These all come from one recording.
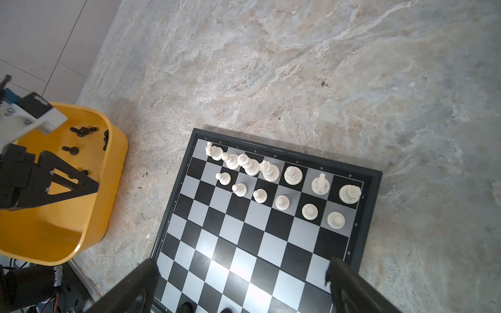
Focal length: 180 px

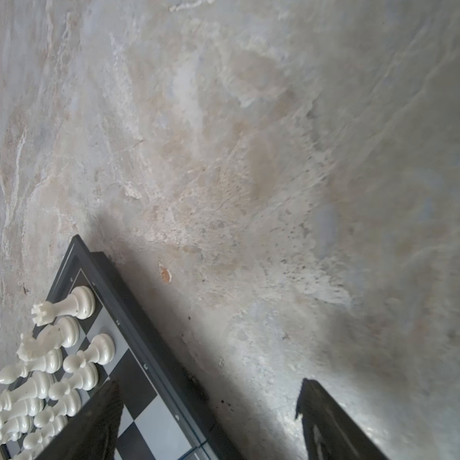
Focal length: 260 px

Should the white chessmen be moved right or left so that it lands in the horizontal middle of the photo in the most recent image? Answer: right
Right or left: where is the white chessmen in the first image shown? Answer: right
